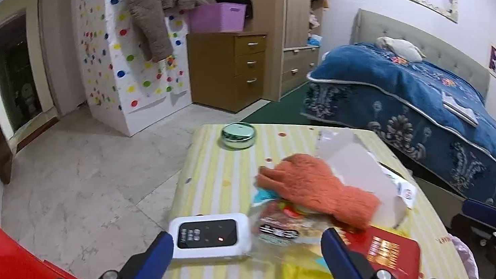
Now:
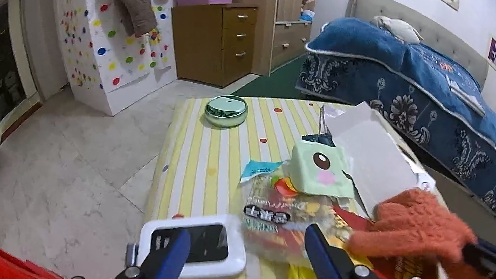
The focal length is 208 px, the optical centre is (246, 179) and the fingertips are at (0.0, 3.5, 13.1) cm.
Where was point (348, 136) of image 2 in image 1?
[336, 157]
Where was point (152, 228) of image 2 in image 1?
[180, 222]
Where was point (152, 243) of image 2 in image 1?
[179, 233]
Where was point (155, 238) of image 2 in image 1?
[181, 229]
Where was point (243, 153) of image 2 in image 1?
[252, 170]
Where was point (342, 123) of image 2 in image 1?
[332, 146]
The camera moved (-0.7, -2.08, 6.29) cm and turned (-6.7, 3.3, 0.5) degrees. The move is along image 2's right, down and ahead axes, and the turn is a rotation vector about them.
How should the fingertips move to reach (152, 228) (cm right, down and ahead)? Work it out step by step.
Same point in image 1: (180, 222)
Lens distortion: too large to triangulate
Depth ≈ 17.7 cm
Right of the camera ≈ -8.8 cm
Down from the camera ≈ 4.6 cm
Offset = (right, down, depth) - fingertips = (-8.8, 4.6, 17.7) - (0.0, 3.5, 13.1) = (-8.8, 1.1, 4.6) cm
Would the fingertips close on that exact spot? no
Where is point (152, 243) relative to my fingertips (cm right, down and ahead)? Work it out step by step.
Same point in image 1: (179, 233)
Lens distortion: too large to triangulate
Depth ≈ 16.8 cm
Right of the camera ≈ -8.5 cm
Down from the camera ≈ 5.7 cm
Offset = (right, down, depth) - fingertips = (-8.5, 5.7, 16.8) - (0.0, 3.5, 13.1) = (-8.5, 2.2, 3.7) cm
Would the fingertips close on that exact spot? no
